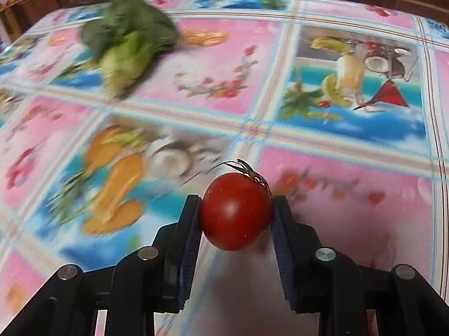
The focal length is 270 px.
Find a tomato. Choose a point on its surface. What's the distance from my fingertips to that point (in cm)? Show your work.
Where the fingertips would meet: pixel (235, 206), depth ≈ 12.9 cm
Tomato: pixel (235, 215), depth ≈ 10.1 cm
Forward = object depth − fingertip depth = 10.1 − 12.9 = -2.8 cm
Right of the fingertips ≈ 0.0 cm
Down from the fingertips ≈ -0.4 cm
Distance = √(forward² + right² + down²) = √((-2.8)² + 0.0² + (-0.4)²) = 2.8 cm
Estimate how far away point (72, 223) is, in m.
0.152
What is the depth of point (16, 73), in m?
0.330
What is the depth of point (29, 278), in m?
0.123
